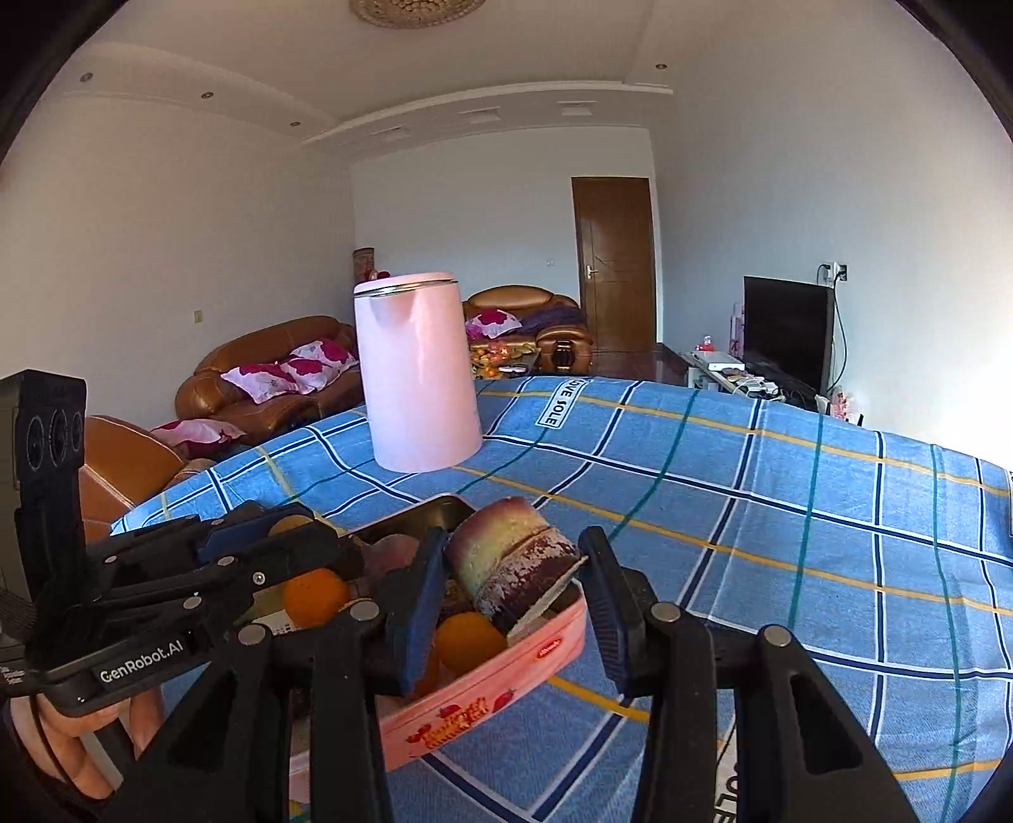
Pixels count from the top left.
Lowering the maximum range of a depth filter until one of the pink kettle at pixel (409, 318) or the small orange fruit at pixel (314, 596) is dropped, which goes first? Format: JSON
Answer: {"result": "the pink kettle"}
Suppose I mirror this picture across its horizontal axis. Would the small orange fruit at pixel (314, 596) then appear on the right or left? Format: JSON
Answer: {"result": "left"}
